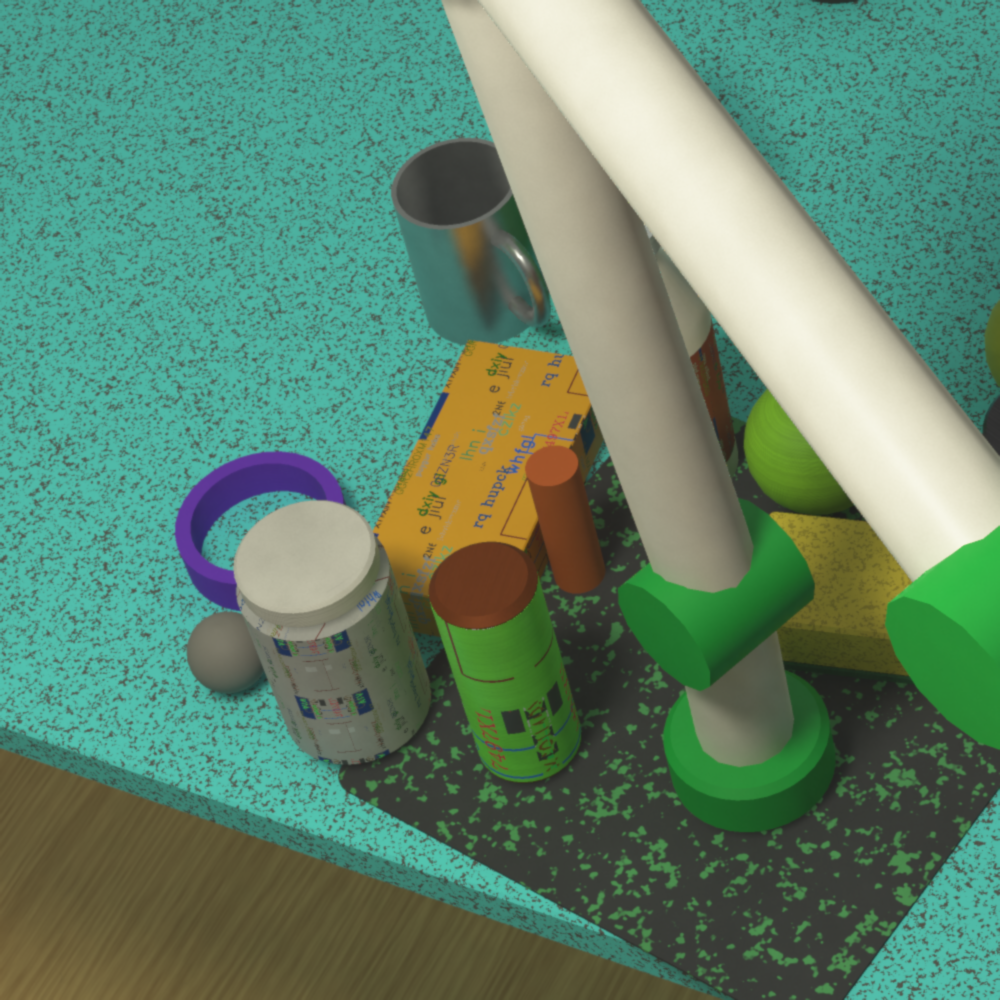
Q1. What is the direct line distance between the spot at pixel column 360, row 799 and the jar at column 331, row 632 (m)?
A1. Roughly 0.11 m

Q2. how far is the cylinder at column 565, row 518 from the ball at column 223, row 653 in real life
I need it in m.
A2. Roughly 0.19 m

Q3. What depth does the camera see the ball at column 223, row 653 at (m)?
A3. Roughly 1.67 m

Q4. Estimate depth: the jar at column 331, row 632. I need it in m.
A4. Roughly 1.57 m

